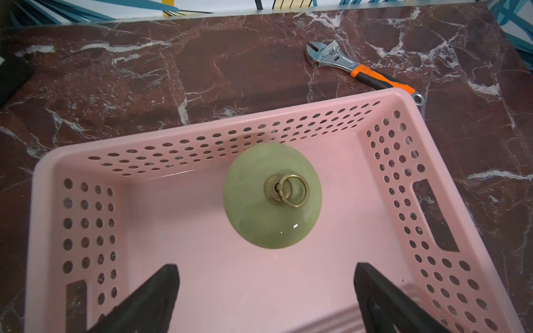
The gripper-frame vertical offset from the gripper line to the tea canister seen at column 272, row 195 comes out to 0.7 cm up.
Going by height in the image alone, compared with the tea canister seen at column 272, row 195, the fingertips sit lower.
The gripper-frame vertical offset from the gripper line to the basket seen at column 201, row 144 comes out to 2.2 cm up.
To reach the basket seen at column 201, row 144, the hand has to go left.
